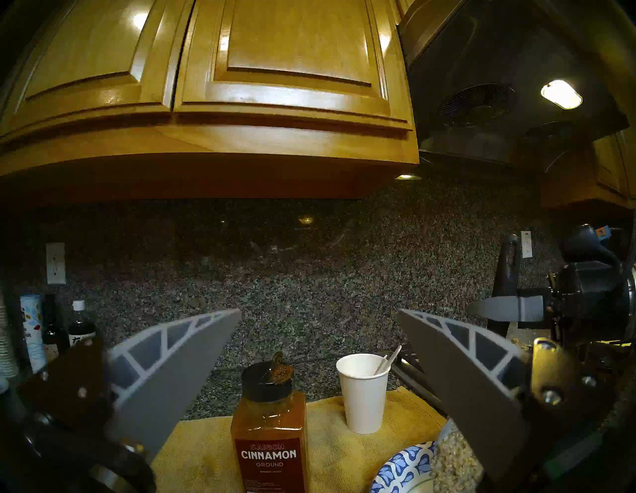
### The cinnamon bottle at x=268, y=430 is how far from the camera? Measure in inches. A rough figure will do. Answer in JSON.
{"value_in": 8}

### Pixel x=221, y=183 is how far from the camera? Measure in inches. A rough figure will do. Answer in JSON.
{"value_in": 20}

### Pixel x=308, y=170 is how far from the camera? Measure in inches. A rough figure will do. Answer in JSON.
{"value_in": 18}

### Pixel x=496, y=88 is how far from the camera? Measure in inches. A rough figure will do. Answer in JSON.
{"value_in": 19}

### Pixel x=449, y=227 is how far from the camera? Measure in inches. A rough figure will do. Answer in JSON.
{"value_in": 31}

